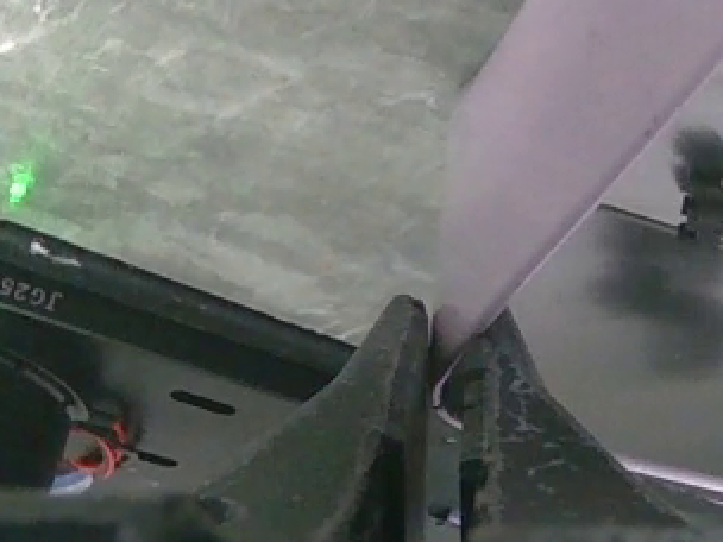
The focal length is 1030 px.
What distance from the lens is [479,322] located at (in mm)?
124

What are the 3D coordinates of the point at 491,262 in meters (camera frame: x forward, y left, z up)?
(0.126, -0.016, 0.001)

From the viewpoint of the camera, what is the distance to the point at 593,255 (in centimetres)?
19.6

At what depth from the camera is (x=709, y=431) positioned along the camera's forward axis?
197 mm

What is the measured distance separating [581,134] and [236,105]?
81mm

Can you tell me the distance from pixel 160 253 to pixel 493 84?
0.098 m

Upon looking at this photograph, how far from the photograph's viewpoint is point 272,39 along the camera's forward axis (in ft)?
0.540

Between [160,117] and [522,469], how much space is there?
0.394ft

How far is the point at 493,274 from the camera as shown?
0.125 m

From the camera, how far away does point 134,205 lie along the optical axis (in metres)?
0.208

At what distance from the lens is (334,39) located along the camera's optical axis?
0.162 m

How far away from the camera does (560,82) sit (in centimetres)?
12.4

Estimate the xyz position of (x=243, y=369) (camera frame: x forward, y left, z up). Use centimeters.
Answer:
(24.4, 2.6, -2.2)

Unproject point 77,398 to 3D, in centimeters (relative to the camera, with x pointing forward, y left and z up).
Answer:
(24.0, 6.2, -2.7)

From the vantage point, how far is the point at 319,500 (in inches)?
3.08
